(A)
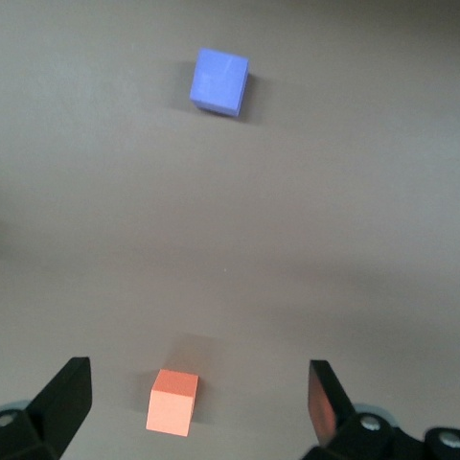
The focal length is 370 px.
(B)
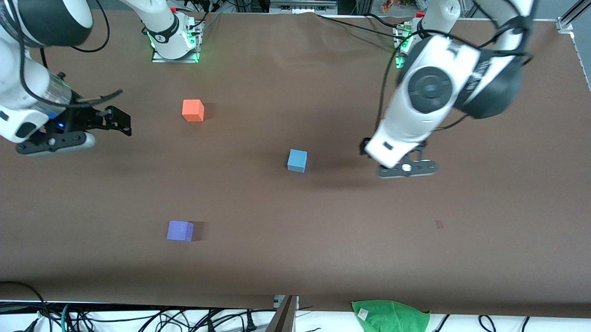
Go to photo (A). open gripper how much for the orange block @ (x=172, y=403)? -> I'd estimate 63 millimetres.
